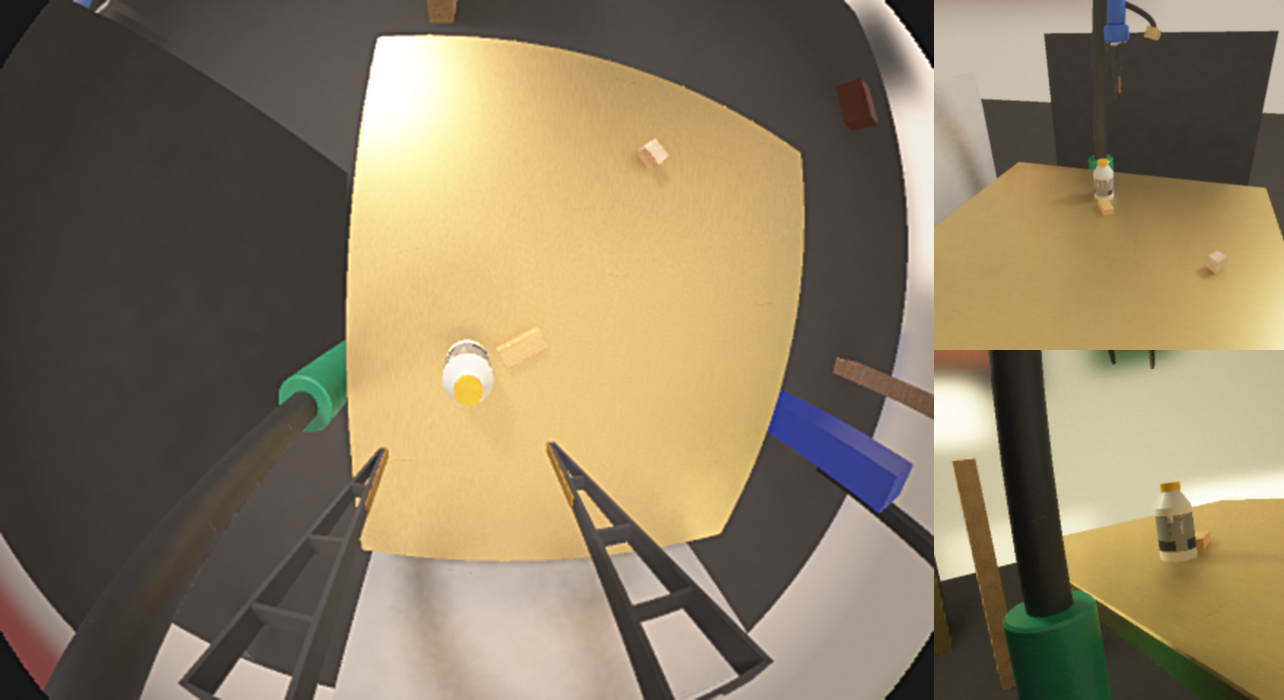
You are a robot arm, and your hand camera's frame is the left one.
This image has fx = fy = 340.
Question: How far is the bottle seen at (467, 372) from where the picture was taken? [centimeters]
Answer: 35.2 centimeters

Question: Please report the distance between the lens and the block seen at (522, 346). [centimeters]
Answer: 43.0 centimeters

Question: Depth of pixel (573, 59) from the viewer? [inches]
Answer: 13.6 inches

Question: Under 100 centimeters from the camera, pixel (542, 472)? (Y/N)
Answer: Y

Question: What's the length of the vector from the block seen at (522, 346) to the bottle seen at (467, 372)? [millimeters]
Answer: 109 millimeters

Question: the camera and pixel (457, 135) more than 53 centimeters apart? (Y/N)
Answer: N

